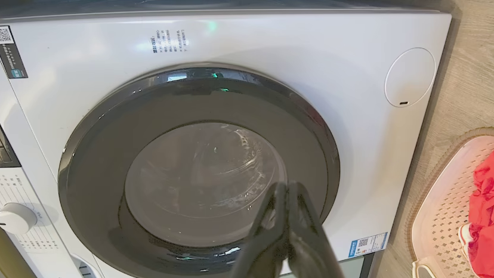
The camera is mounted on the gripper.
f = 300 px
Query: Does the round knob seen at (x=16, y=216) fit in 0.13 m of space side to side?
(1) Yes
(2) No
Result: (1)
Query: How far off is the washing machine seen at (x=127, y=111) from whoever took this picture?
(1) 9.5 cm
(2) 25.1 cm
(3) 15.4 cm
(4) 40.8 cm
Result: (4)
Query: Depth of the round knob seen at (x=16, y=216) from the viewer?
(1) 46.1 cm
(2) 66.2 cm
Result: (1)
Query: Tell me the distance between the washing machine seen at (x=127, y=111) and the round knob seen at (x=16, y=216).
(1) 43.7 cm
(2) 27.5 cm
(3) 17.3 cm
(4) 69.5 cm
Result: (2)
